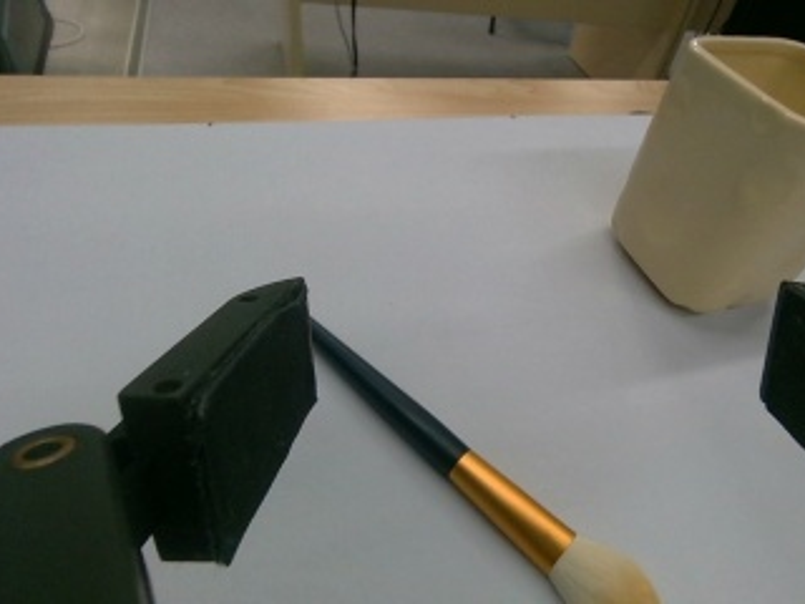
Q1. What's the grasp width for the gold ferrule?
A1. ~1.5 cm

Q2. Depth-wise, which is further back, the cup or the gold ferrule?
A2. The cup

Q3. How long is the gold ferrule in actual size?
A3. ~4.5 cm

